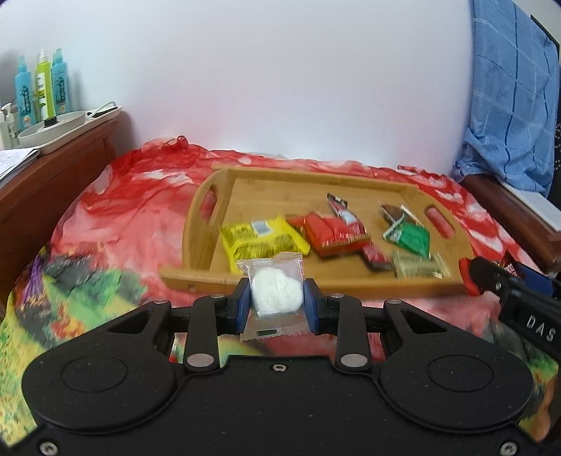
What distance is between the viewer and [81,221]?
13.05 inches

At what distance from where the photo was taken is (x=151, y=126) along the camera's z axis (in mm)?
592

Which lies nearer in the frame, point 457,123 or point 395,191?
point 395,191

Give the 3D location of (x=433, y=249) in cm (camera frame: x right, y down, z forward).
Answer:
(21.7, 3.9, 31.8)

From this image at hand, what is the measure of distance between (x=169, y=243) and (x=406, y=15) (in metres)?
0.716

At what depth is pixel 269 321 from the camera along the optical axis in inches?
5.12

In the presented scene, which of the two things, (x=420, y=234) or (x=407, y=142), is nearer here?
(x=420, y=234)

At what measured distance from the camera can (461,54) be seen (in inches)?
18.81

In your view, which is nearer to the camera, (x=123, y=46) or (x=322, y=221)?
(x=322, y=221)

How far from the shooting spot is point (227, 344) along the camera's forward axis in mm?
199

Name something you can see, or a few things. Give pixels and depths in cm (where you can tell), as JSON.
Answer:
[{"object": "clear white packet", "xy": [275, 291]}, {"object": "white wall", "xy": [281, 87], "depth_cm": 56.2}]

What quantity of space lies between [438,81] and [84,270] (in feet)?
2.769

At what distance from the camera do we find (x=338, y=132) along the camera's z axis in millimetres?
627

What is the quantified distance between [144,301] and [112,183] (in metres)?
0.340

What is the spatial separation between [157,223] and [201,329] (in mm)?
275

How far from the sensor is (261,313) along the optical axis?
12.7 cm

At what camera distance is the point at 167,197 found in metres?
0.377

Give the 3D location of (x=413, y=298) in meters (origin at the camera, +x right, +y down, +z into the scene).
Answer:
(0.145, 0.084, 0.248)
